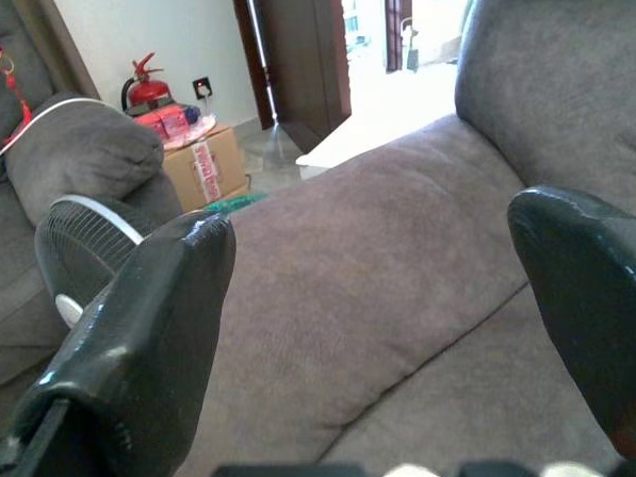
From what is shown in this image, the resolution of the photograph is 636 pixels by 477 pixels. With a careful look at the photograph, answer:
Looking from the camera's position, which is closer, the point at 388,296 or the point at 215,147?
the point at 388,296

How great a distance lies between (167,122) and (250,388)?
2.947ft

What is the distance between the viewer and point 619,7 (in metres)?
0.464

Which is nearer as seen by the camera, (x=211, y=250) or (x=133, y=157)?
(x=211, y=250)

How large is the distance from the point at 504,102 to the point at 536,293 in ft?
1.745

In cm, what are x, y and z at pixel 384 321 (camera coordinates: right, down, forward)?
(6.5, 8.1, 42.9)

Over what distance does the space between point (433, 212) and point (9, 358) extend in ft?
2.633

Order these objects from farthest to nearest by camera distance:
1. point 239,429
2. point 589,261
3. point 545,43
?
point 545,43
point 239,429
point 589,261

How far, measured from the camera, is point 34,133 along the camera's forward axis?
0.956 meters

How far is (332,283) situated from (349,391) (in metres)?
0.102

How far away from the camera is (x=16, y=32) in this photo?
1106 mm

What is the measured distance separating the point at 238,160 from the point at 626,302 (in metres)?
1.195

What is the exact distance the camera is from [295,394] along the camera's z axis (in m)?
0.379

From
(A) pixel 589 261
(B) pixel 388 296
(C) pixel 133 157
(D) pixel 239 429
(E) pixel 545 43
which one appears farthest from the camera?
(C) pixel 133 157

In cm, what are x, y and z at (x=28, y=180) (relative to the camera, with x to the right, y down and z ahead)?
(-56.7, -11.3, 83.6)

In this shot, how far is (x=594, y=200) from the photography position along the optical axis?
8.3cm

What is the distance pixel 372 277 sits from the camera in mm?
441

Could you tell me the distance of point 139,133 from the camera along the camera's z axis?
32.91 inches

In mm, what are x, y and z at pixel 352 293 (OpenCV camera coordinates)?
(33, 54, 427)

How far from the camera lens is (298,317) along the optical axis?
40.3cm

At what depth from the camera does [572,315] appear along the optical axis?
0.081m

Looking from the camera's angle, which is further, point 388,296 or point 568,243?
point 388,296

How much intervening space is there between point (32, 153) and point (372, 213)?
77.3 centimetres
